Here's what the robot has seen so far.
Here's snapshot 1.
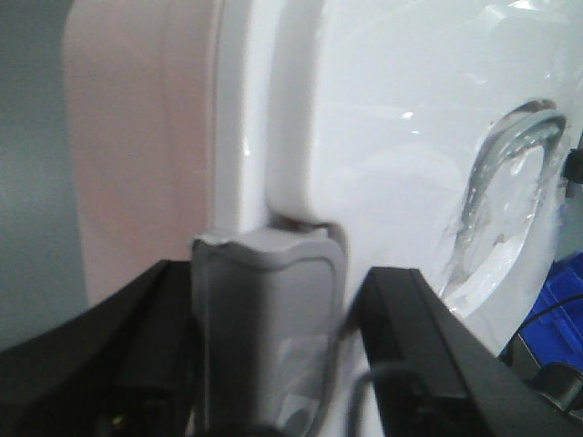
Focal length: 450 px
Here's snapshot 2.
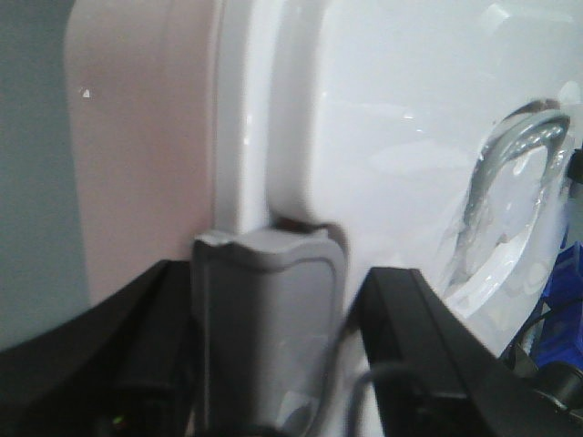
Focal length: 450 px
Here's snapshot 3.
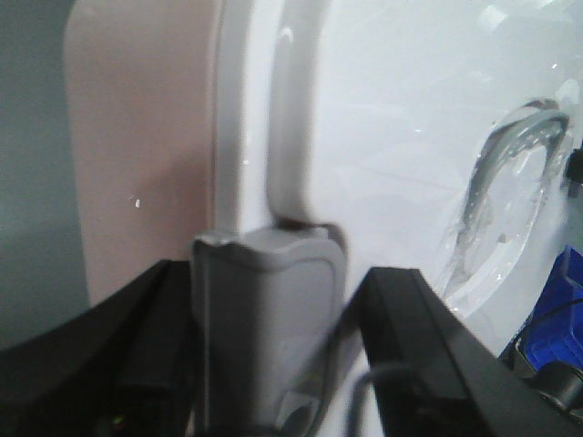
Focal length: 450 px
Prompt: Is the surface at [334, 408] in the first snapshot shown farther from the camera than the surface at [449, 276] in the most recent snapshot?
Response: Nope

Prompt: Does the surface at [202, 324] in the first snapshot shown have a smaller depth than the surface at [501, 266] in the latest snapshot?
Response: Yep

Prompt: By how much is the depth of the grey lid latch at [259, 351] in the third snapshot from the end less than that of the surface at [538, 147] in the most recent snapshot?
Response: 123 millimetres

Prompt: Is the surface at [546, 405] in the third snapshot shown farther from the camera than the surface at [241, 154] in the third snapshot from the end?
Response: Nope

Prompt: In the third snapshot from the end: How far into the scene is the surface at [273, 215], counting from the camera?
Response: About 99 millimetres

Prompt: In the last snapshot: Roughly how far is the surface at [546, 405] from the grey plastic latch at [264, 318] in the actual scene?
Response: About 48 millimetres

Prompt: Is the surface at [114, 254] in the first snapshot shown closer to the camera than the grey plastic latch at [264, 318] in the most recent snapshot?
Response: Nope

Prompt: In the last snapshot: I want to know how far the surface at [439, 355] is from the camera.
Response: About 79 millimetres

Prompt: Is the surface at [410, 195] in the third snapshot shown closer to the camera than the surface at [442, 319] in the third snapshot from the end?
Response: Nope

